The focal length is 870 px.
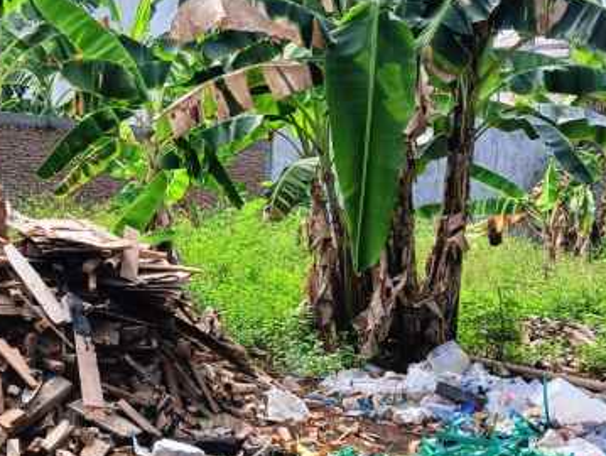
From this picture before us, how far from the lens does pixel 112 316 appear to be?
6472mm

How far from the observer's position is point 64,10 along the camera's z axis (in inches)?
282

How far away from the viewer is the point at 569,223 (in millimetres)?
12879

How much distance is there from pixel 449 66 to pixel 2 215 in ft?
14.1

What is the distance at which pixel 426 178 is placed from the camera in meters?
18.8

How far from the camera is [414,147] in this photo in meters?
7.67

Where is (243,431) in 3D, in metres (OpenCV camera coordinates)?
(-0.41, 1.36, 5.97)

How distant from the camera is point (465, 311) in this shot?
8.98 m

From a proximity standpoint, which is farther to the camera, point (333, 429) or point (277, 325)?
point (277, 325)

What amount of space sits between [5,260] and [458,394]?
3.53m

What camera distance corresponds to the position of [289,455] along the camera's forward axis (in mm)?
5311

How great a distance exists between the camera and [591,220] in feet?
41.8

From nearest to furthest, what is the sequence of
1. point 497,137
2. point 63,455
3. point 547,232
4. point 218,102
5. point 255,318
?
1. point 63,455
2. point 218,102
3. point 255,318
4. point 547,232
5. point 497,137

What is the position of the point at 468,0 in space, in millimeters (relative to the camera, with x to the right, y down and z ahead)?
(1238, -1722, 6624)

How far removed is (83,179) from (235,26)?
3026 millimetres

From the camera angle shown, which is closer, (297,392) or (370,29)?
(370,29)

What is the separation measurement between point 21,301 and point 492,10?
419 cm

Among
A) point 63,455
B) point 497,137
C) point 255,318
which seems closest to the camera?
point 63,455

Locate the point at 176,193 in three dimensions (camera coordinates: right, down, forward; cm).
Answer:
(-133, -36, 899)

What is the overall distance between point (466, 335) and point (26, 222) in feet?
14.1

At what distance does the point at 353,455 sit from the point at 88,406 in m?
1.81

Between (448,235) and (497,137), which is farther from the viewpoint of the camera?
(497,137)

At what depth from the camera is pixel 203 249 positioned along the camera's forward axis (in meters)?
10.7
